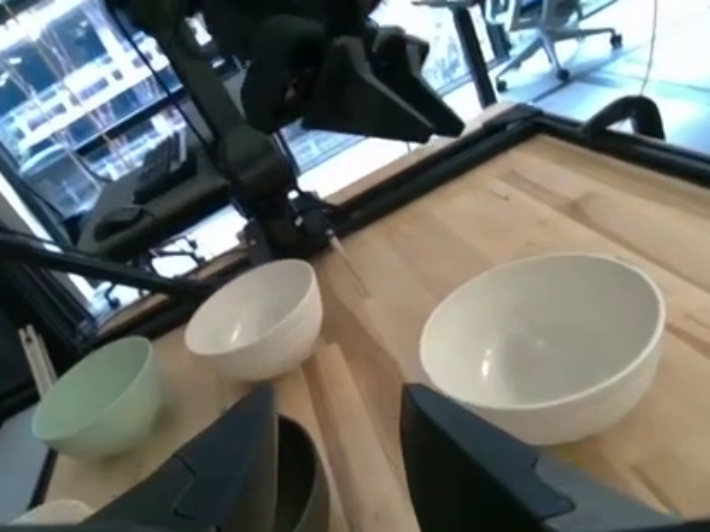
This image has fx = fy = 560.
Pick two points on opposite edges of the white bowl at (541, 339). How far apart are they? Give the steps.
True size ≈ 14.2 cm
Opposite edges: (420, 348), (659, 348)
Size in the image = 659 − 420 = 239 px
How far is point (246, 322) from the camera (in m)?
0.633
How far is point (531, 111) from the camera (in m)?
0.771
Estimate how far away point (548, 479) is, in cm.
6.8
